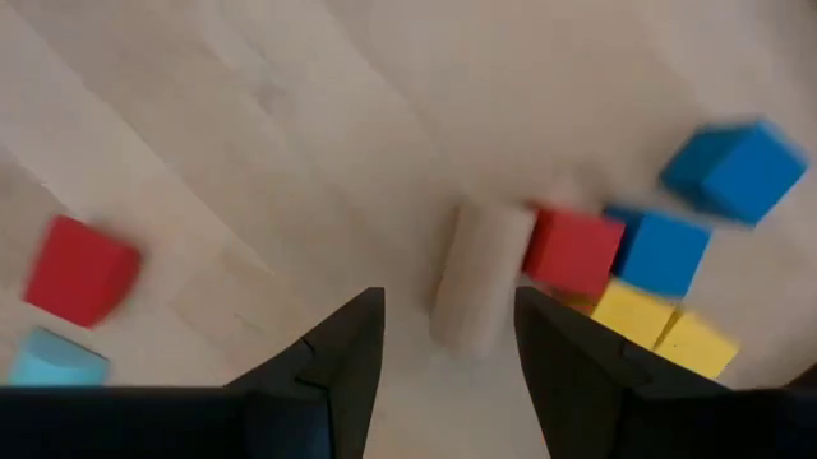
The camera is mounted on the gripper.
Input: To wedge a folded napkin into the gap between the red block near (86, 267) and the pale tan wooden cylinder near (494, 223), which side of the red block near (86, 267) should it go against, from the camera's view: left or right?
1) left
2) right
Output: 2) right
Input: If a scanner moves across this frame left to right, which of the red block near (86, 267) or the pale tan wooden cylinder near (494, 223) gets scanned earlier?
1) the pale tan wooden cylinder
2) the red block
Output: 2) the red block
